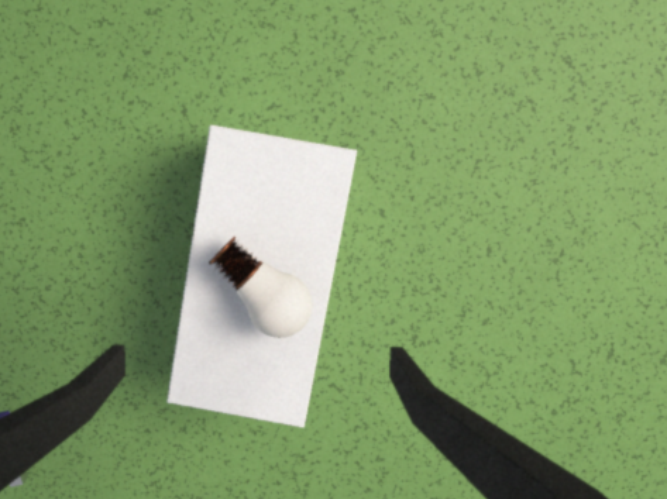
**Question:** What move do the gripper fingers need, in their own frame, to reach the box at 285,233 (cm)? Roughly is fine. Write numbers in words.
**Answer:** one centimetre to the right, three centimetres up, six centimetres forward

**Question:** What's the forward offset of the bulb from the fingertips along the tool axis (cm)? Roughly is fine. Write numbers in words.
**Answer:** four centimetres

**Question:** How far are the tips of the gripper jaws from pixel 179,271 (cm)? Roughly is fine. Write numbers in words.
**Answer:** fourteen centimetres

